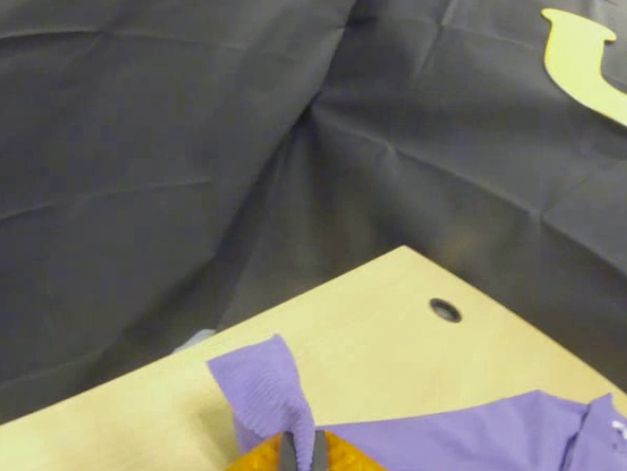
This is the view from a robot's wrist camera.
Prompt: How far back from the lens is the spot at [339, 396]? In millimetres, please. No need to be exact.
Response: 253mm.

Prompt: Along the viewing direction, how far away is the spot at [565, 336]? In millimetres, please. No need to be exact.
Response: 503mm.

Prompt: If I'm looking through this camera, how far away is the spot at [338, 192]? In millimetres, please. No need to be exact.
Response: 837mm.

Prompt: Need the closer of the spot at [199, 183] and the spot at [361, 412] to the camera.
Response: The spot at [361, 412].

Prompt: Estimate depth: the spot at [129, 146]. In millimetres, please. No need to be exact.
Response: 581mm.

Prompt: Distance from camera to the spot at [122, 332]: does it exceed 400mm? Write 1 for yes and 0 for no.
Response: 1

